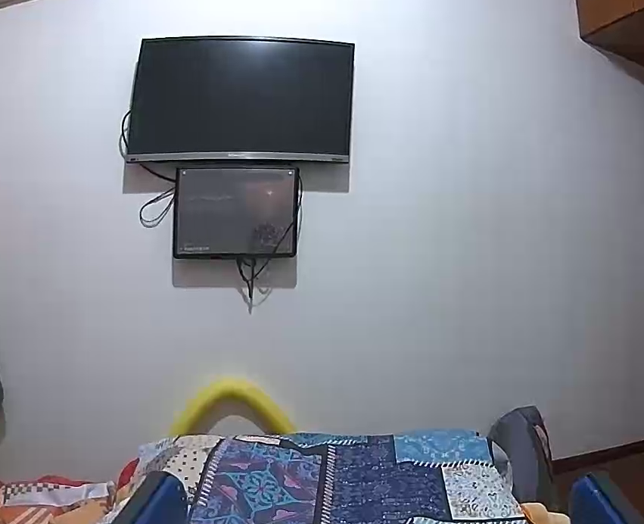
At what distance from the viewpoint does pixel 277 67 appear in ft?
4.79

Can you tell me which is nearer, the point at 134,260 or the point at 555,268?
the point at 134,260

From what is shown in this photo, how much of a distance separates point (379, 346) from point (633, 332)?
1279 mm

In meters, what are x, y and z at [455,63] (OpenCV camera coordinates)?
(0.482, -0.781, 1.634)

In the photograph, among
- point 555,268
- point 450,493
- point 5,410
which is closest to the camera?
point 450,493

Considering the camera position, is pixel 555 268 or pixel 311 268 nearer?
pixel 311 268

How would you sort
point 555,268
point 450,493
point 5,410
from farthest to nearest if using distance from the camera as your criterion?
1. point 555,268
2. point 5,410
3. point 450,493

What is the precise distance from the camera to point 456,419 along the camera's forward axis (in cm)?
167.1

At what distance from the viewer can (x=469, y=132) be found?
1649 millimetres

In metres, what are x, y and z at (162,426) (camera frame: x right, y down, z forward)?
(-0.568, 0.545, 1.477)

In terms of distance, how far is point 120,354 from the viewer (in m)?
1.45

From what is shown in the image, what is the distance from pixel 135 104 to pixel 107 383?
0.92m

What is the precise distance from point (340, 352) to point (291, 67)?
99.1cm

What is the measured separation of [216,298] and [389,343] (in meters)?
0.62

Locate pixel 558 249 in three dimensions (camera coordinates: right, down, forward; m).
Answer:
(0.952, -0.078, 1.728)

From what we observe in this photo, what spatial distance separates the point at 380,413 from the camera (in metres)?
1.61

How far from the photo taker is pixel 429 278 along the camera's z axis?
1.63m

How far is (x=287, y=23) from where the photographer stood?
1.53 metres

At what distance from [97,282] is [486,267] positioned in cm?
139.2

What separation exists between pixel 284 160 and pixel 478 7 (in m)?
1.05

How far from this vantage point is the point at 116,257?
4.760 feet

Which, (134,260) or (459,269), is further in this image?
(459,269)

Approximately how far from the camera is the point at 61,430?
1409 millimetres
